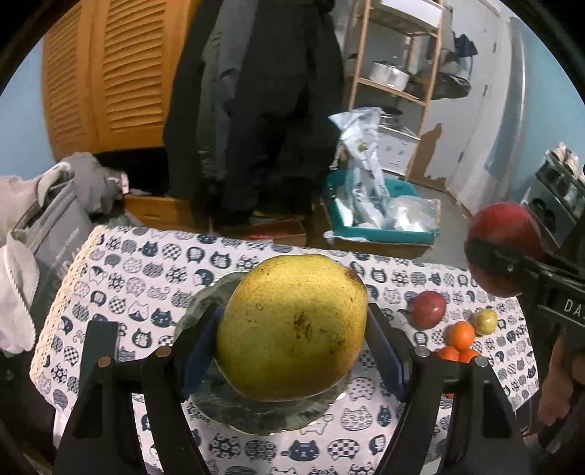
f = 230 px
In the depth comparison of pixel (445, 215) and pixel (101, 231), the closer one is pixel (101, 231).
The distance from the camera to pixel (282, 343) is 7.7cm.
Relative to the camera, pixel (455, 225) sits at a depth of 131.9cm.
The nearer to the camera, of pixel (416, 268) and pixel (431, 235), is pixel (416, 268).
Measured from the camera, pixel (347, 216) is 61.5cm away.
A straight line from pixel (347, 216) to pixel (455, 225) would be 126.3cm long.
